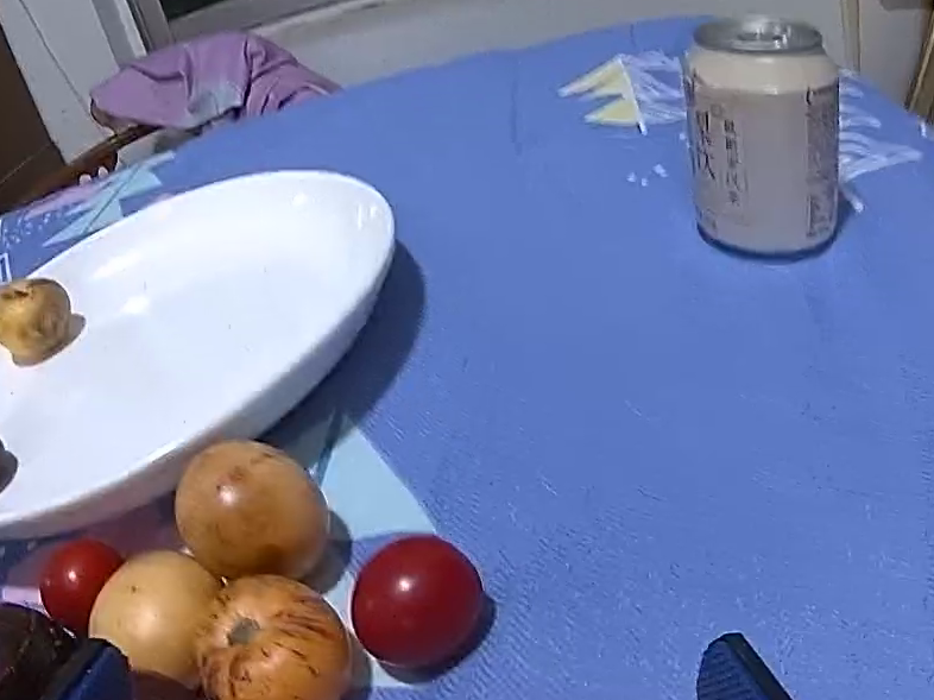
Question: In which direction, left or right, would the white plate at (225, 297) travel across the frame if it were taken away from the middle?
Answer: left

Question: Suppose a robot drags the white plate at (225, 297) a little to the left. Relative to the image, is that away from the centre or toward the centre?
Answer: away from the centre

